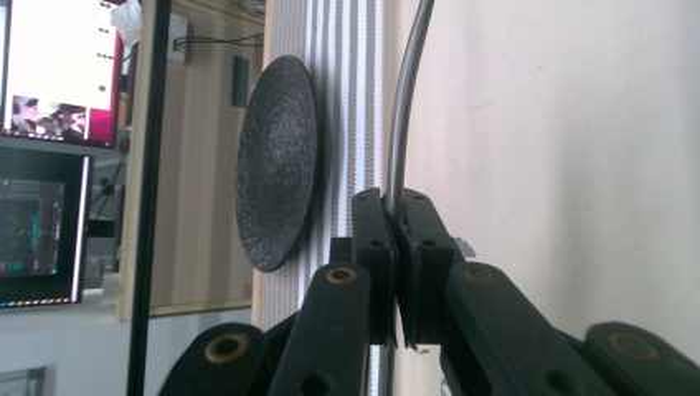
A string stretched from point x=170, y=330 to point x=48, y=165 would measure 0.8m.
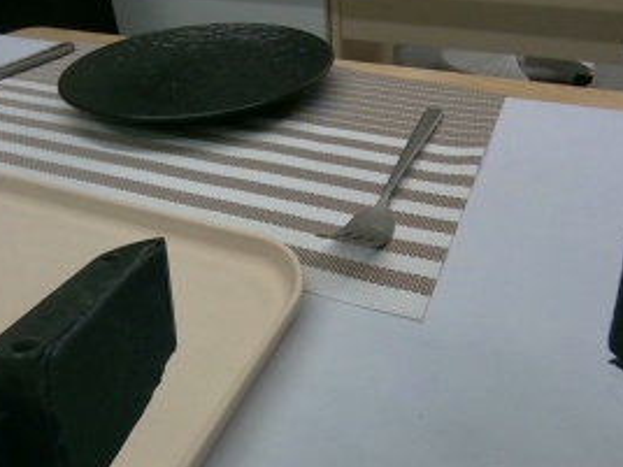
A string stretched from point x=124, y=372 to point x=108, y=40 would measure 0.6m.
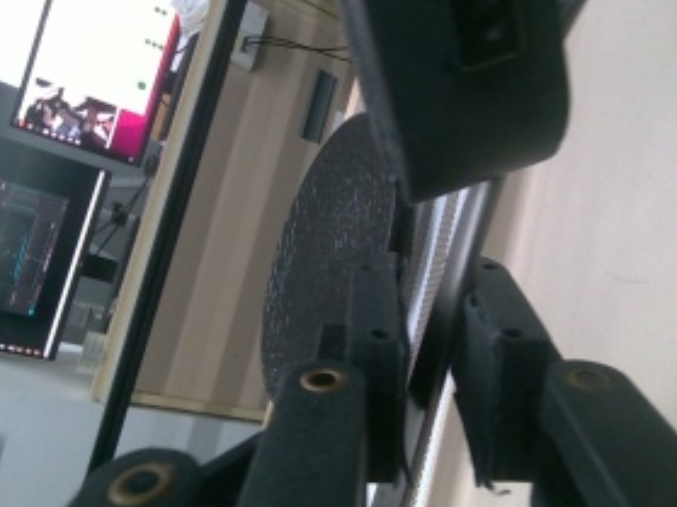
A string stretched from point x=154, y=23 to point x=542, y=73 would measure 1.8m.
